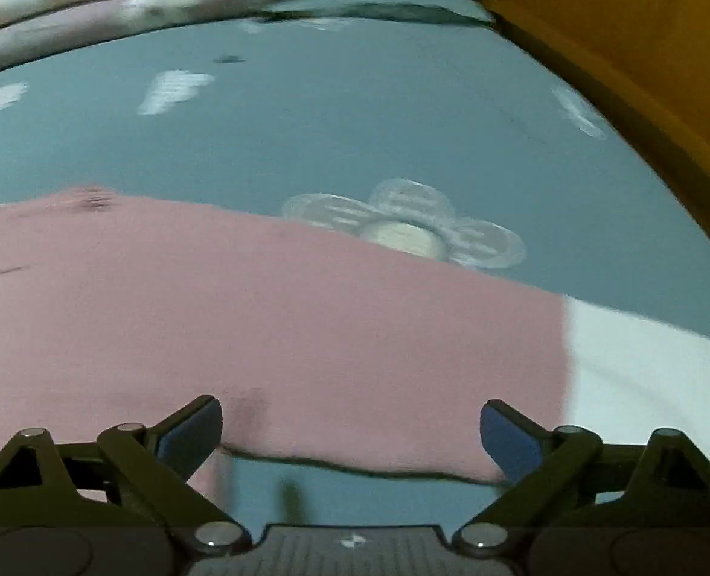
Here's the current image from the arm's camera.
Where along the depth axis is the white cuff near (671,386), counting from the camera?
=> 21.3 centimetres, roughly.
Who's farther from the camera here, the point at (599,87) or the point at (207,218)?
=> The point at (599,87) is the more distant one.
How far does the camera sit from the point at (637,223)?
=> 33.3 centimetres or so.
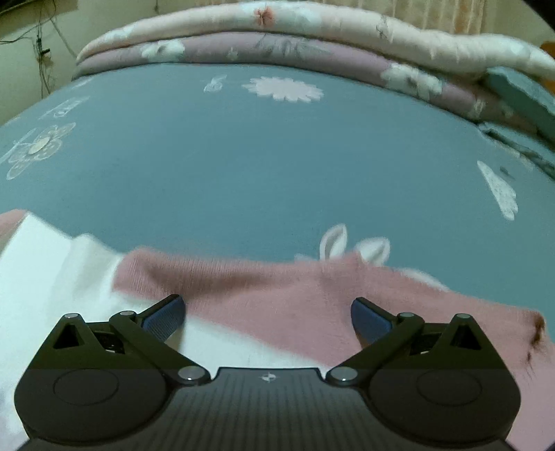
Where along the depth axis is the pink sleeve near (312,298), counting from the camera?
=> 14.6 centimetres, roughly.
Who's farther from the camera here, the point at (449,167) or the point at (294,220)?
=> The point at (449,167) is the more distant one.
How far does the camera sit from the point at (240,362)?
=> 12.2 centimetres or so.
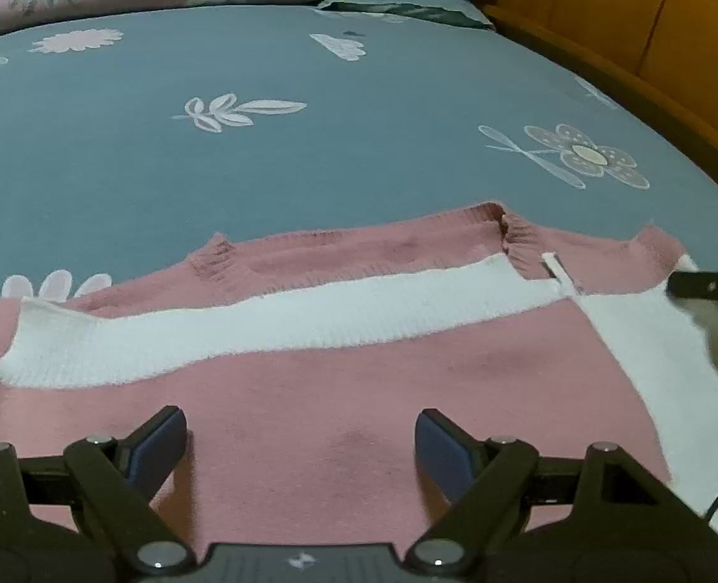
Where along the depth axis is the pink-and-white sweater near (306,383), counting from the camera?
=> 18.3 centimetres, roughly.
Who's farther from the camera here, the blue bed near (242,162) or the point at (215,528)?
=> The blue bed near (242,162) is the more distant one.
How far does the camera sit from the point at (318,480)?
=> 15.7 centimetres or so.
